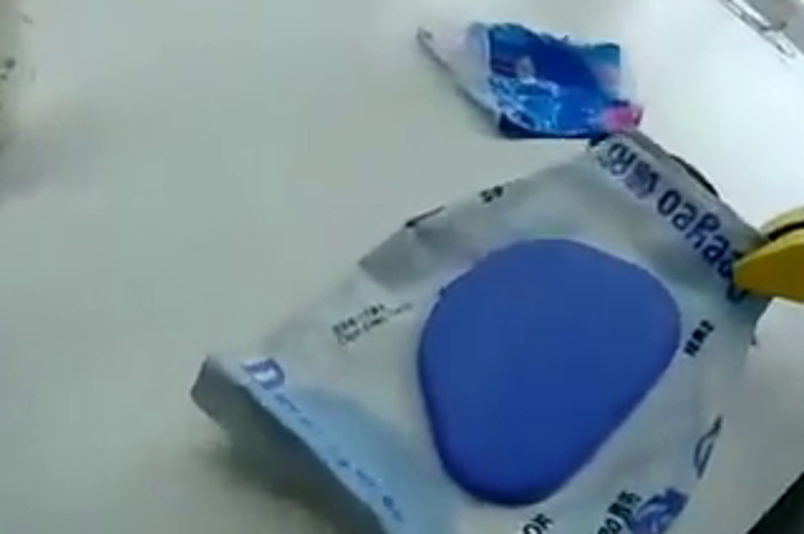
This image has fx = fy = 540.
**Answer true or false: the blue disc would be the shorter one if set beside the wipe packet located at x=500, y=396. Format: JSON**
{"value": "true"}

**Would it be wrong to call the blue disc the larger one compared with the wipe packet located at x=500, y=396? Format: JSON**
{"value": "yes"}

